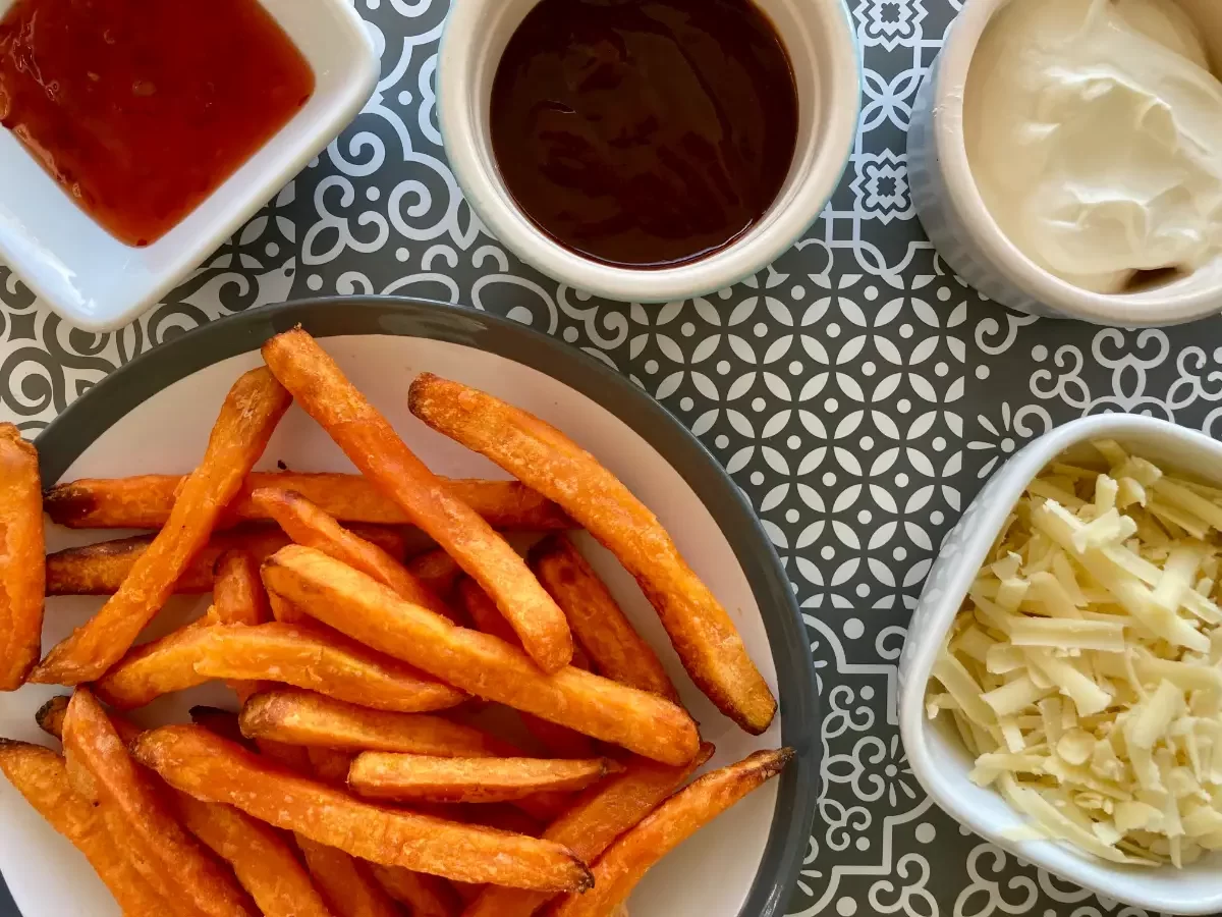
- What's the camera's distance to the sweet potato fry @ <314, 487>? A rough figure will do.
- 12 in
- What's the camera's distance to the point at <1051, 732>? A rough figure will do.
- 12 in
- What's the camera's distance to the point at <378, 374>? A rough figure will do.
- 12 in
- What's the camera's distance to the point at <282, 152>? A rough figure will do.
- 11 in
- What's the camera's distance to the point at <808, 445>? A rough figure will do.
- 13 in
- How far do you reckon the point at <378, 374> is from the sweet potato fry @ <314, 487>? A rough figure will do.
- 1 in
